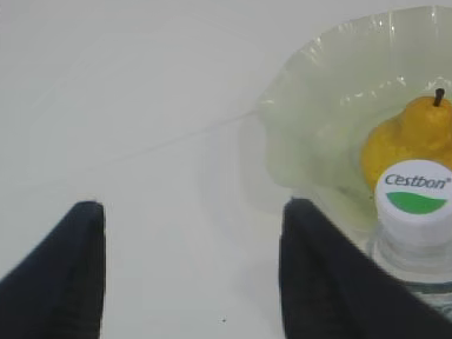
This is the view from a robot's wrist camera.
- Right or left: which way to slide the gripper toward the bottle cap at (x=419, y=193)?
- right
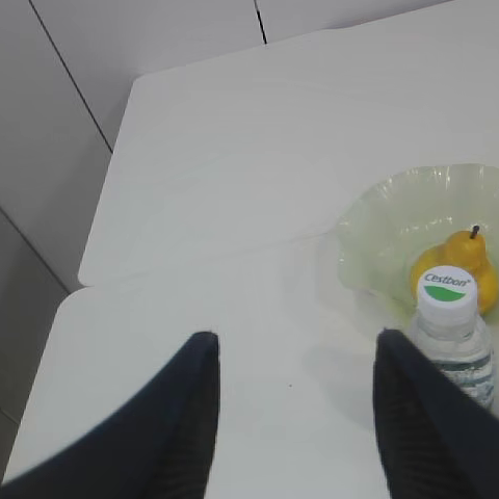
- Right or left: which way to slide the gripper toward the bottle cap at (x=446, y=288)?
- right
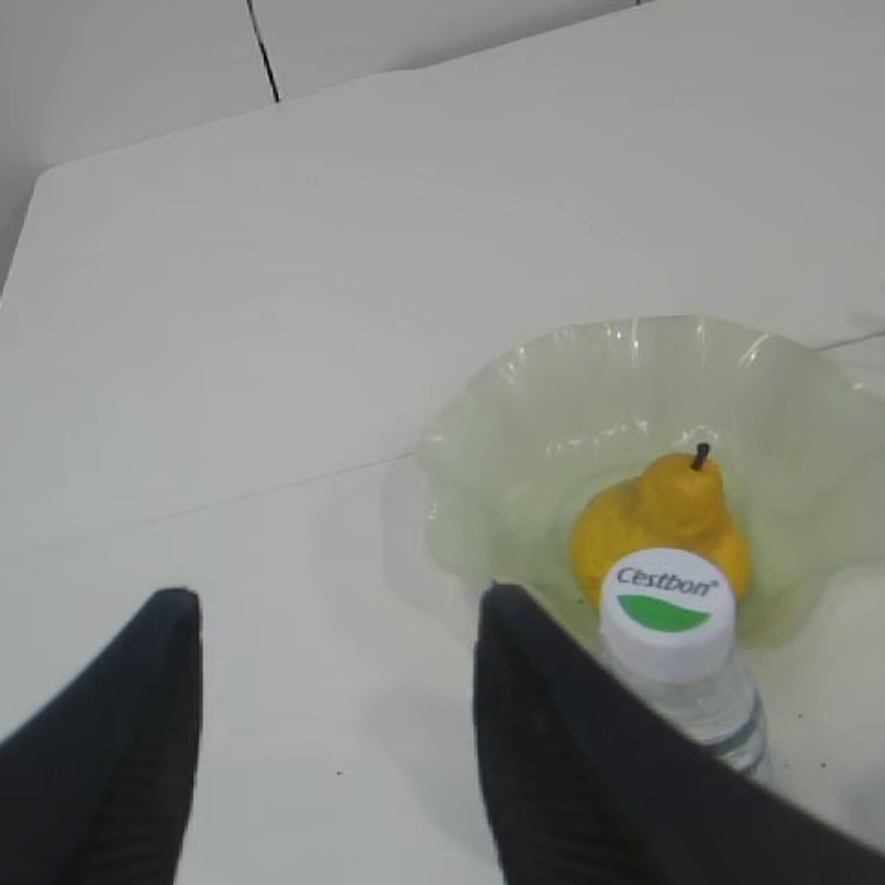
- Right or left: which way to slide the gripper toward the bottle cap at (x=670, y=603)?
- right
